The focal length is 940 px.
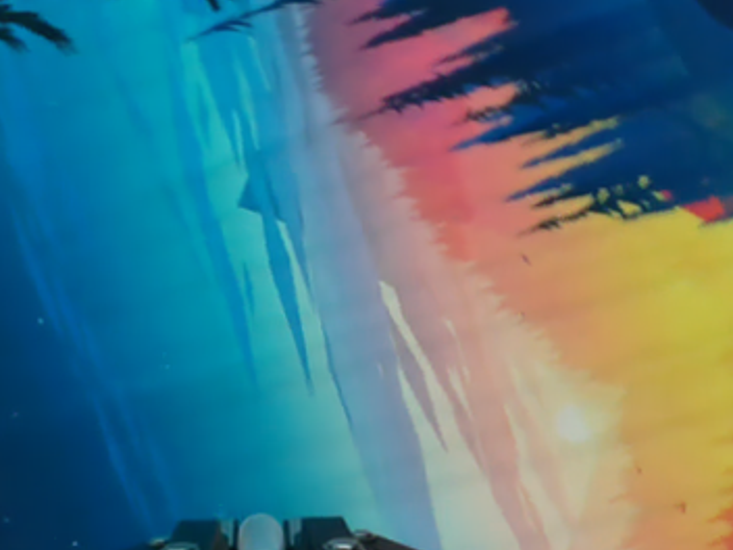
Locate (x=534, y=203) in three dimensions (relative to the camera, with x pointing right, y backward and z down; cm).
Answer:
(10.3, -60.1, -4.4)

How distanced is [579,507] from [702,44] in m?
0.300

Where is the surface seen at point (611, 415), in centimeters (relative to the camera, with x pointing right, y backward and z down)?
(13.9, -55.6, 8.1)

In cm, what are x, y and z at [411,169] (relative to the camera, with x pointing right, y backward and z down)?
(2.9, -61.5, -6.8)

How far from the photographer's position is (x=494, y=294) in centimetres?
58.5

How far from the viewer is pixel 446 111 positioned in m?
0.626

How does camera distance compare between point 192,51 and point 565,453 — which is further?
point 192,51

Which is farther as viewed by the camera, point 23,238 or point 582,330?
point 23,238

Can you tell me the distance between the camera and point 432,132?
623mm

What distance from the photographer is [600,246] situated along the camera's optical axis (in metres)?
0.588

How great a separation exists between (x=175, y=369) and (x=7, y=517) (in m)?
0.140

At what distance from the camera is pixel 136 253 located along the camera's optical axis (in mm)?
617

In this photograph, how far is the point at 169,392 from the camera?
58.4 cm

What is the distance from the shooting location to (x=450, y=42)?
2.104 feet

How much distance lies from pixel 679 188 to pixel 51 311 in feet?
1.327

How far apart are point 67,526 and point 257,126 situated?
28.8 centimetres

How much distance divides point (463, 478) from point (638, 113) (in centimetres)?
25.2

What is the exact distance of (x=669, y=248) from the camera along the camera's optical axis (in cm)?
58.4

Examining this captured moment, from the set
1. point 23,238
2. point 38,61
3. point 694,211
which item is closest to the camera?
point 694,211

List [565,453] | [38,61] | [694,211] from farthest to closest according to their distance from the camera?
1. [38,61]
2. [694,211]
3. [565,453]

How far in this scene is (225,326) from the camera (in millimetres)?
595

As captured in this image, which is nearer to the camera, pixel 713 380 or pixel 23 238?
pixel 713 380

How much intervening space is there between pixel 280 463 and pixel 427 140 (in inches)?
8.98
